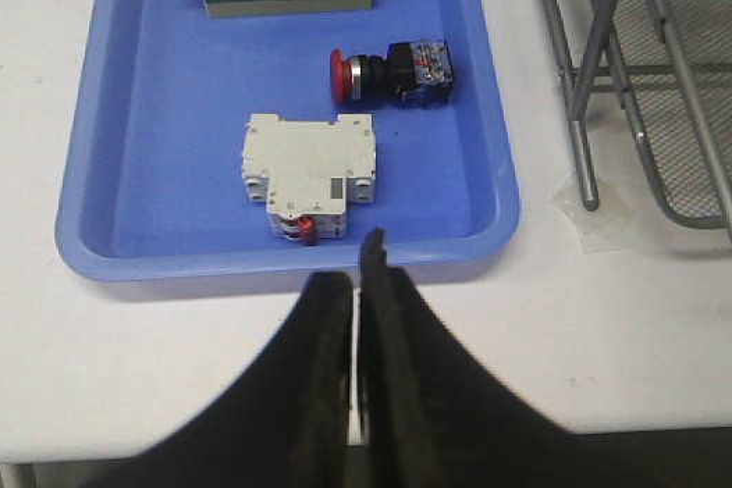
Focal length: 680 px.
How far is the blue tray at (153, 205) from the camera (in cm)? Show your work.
Physical size: about 25.8 cm
Opposite edges: (81, 81), (491, 59)
Size in the image = sqrt((491 - 81)^2 + (81 - 59)^2) = 411 px
Distance from the camera = focal length * physical size / size in the image = 680 * 25.8 / 411 = 42.7 cm
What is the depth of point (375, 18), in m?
0.487
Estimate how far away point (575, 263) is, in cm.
40.2
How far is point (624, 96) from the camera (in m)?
0.372
